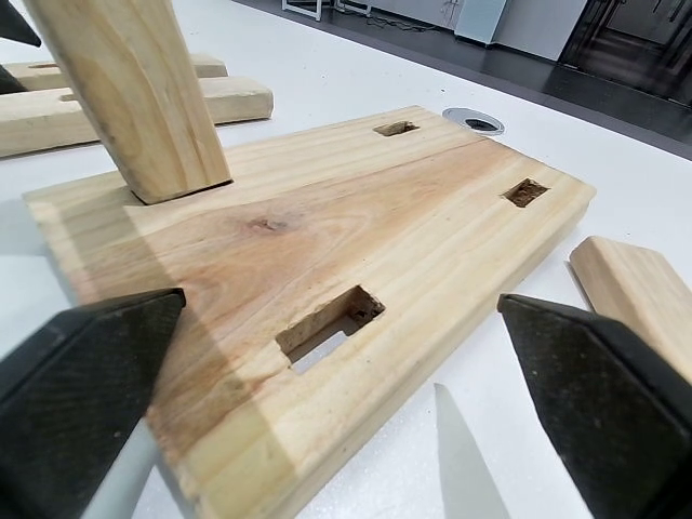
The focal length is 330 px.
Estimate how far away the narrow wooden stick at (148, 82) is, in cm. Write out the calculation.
True span ~ 3.8 cm
Endpoints: (83, 106), (192, 67)
Span in pixels = sqrt((192 - 83)**2 + (106 - 67)**2) = 116 px
Depth = focal length * true span / span in pixels = 330 * 3.8 / 116 = 10.8 cm
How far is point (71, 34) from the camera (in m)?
0.090
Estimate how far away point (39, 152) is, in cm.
18.2
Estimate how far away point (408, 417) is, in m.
0.111
